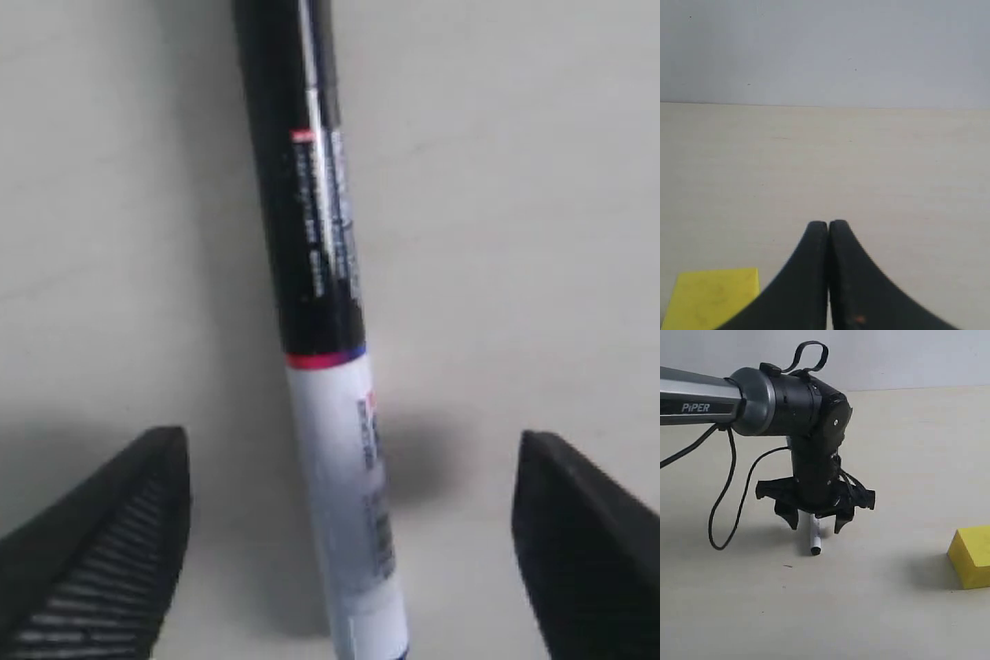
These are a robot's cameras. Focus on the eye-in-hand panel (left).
**Which way, and how far, should the hand shift sideways to be centered on the marker near (328,344)? A rough figure will do.**
Left: 6 millimeters

**In the image, to point at the marker near (328,344), up or down for the end effector?
a: down
b: up**
b

